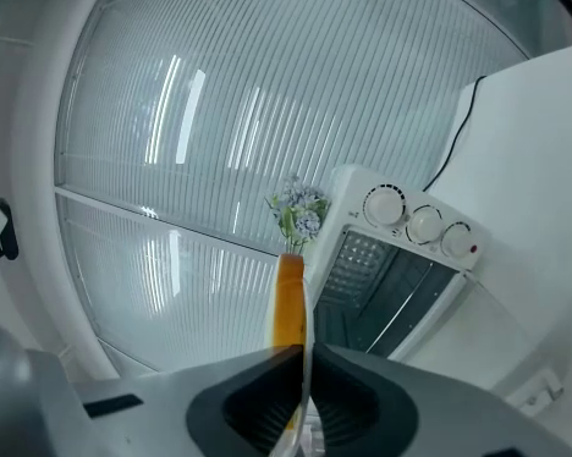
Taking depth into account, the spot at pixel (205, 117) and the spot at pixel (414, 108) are 568 mm apart.
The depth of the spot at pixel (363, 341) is 385 mm.
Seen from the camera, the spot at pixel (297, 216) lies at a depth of 303 mm.
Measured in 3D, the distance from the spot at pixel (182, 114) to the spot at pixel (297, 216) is 494 mm.
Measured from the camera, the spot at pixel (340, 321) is 488 mm away.
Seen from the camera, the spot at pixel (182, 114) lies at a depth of 484 mm.
